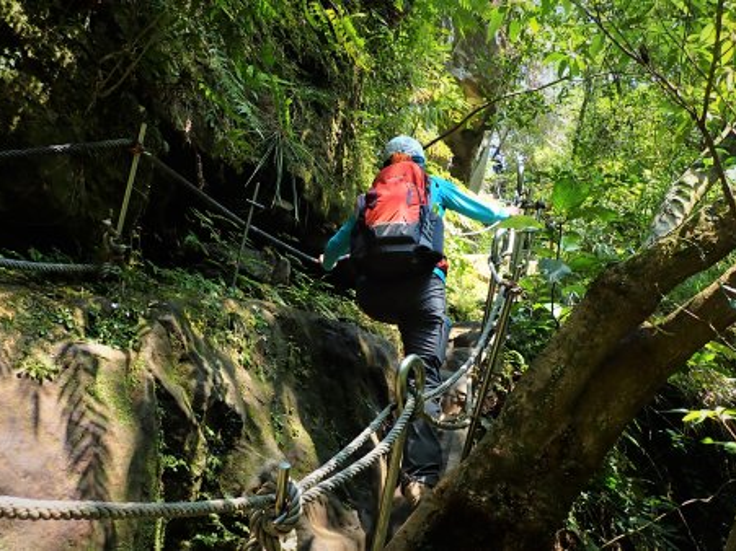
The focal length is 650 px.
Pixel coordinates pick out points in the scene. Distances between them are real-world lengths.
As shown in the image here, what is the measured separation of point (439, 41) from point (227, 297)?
5.76 metres

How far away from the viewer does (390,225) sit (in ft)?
12.1

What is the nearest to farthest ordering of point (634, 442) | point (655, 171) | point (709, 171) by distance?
1. point (709, 171)
2. point (634, 442)
3. point (655, 171)

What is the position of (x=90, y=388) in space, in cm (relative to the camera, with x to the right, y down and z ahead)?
(-108, 44, 253)

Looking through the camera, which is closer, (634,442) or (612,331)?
(612,331)

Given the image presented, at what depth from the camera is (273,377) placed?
3.70 m

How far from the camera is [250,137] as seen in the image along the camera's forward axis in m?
5.02

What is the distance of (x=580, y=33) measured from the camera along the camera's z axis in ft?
13.6

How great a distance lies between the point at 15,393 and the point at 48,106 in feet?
5.32

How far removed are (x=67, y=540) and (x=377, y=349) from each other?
9.40 ft

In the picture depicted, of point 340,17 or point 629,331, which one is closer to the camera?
point 629,331

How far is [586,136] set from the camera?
10936mm

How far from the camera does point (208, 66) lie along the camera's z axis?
427cm

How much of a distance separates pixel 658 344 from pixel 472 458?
92cm

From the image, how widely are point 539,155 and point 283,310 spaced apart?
17183 mm

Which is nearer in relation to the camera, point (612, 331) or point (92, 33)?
point (612, 331)

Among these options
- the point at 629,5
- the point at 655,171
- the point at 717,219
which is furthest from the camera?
the point at 655,171

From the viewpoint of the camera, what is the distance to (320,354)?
422 cm

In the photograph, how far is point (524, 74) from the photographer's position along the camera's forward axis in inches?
500

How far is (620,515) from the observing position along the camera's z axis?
4570mm

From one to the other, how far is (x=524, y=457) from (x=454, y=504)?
1.17 ft

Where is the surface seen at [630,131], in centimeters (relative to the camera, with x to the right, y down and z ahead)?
(403, -222, 990)

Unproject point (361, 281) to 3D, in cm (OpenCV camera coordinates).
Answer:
(-4, 4, 401)
